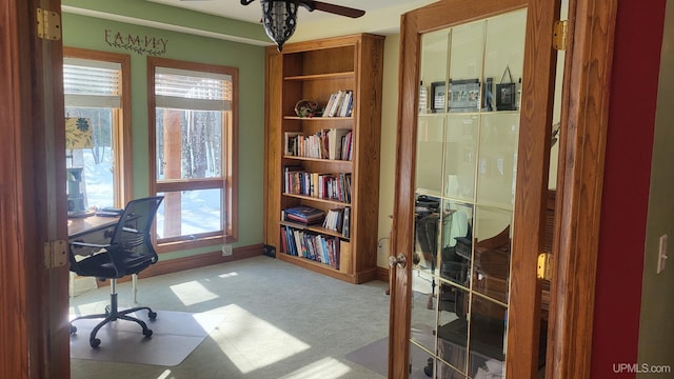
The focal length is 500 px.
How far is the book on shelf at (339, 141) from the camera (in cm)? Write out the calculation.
Edges: (339, 128), (339, 159)
Physical size ≈ 31.6 cm
Apparent size = 159 - 128 = 31 px
Depth = focal length × physical size / apparent size = 500 × 31.6 / 31 = 509.7 cm
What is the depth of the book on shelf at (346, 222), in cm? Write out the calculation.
Edges: (348, 207), (345, 237)
Physical size ≈ 31.2 cm
Apparent size = √((348 - 345)² + (237 - 207)²) = 30 px
Depth = focal length × physical size / apparent size = 500 × 31.2 / 30 = 520.0 cm
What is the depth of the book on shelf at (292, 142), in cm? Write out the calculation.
Edges: (292, 132), (292, 155)
Physical size ≈ 26.9 cm
Apparent size = 155 - 132 = 23 px
Depth = focal length × physical size / apparent size = 500 × 26.9 / 23 = 584.8 cm
